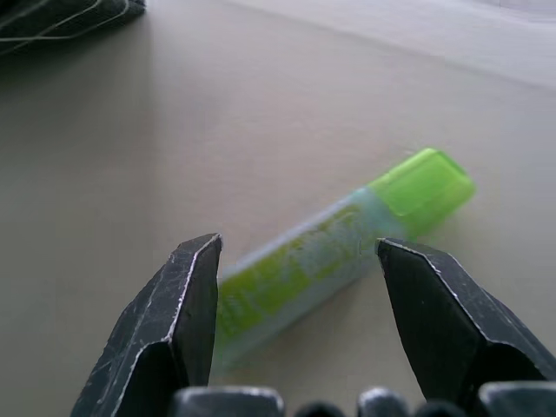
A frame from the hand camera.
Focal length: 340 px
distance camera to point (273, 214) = 5.3 inches.
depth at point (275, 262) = 4.3 inches.
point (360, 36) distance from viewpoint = 7.4 inches.
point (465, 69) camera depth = 7.0 inches.
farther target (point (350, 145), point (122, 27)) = Point (122, 27).
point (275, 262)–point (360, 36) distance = 5.7 inches.
